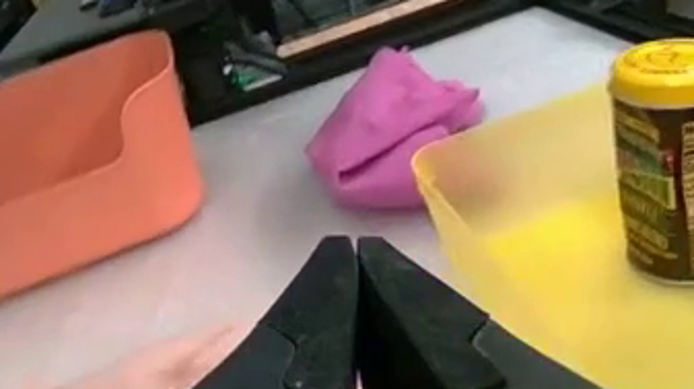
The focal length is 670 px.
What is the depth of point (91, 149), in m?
0.625
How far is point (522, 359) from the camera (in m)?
0.066
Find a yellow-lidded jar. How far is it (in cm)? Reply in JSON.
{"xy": [676, 75], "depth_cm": 27.4}
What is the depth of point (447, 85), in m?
0.552
